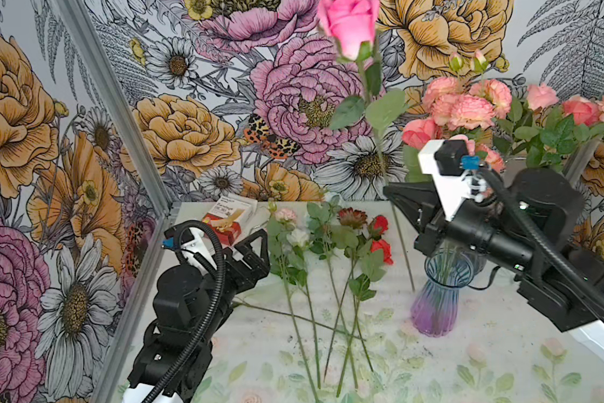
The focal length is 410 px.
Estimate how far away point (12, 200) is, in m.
0.697
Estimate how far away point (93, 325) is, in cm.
92.5
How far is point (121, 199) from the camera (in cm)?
105.0
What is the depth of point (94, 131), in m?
0.932
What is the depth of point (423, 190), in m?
0.527
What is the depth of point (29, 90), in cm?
74.0
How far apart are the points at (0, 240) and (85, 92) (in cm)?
40.1
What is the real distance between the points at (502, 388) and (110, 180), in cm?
102.9
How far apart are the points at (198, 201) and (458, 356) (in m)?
0.878
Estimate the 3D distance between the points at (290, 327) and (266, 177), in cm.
46.8
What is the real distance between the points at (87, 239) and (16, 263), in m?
0.201
